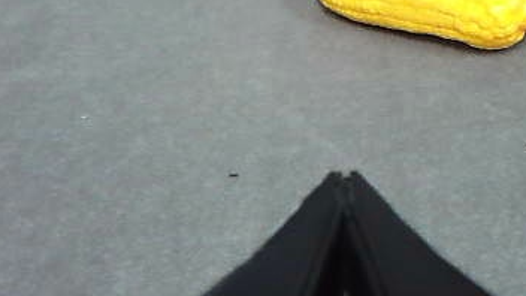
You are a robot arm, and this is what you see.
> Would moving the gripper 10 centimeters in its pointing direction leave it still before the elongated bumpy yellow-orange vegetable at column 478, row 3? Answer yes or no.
Yes.
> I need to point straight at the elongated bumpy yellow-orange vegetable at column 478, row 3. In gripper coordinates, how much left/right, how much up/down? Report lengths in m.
right by 0.068, down by 0.023
